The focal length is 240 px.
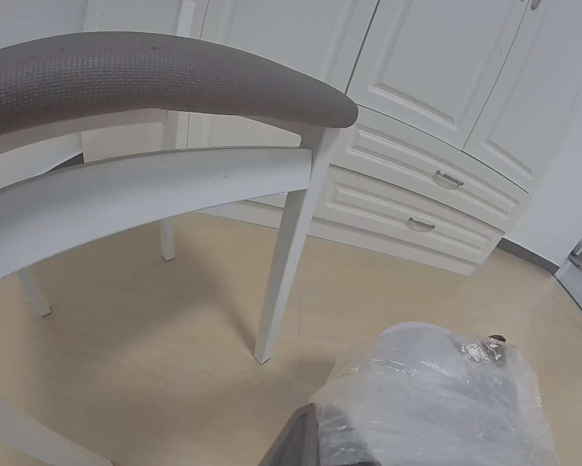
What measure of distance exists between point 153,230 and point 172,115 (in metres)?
0.383

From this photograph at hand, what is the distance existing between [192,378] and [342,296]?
42.2cm

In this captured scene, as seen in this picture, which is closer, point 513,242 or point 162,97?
point 162,97

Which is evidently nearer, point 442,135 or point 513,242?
point 442,135

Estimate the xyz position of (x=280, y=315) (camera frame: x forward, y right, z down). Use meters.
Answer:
(0.359, -0.018, 0.125)

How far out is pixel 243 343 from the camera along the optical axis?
0.448 metres

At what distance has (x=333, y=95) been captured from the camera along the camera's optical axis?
17.0 centimetres

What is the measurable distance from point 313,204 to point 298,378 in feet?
1.100

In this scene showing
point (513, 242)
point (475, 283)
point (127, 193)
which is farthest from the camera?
point (513, 242)

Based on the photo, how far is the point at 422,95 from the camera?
589mm

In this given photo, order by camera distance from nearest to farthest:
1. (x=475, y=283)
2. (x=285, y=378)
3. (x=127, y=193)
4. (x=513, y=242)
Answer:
(x=127, y=193), (x=285, y=378), (x=475, y=283), (x=513, y=242)

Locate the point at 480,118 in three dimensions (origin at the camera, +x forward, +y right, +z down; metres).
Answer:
(0.593, 0.553, -0.376)

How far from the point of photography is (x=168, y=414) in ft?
0.987

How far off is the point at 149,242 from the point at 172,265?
124 millimetres

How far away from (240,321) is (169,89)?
1.564ft

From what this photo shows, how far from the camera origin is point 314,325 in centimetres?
52.7

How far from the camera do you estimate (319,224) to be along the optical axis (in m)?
0.841

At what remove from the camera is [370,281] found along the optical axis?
71.7cm

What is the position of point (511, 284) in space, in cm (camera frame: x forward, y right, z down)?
(99.7, 120.4, 22.7)

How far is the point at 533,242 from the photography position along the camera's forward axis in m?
1.366

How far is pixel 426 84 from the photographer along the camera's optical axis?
0.572 metres

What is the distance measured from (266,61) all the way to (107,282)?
0.589 m

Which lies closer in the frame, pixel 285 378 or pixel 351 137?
pixel 285 378
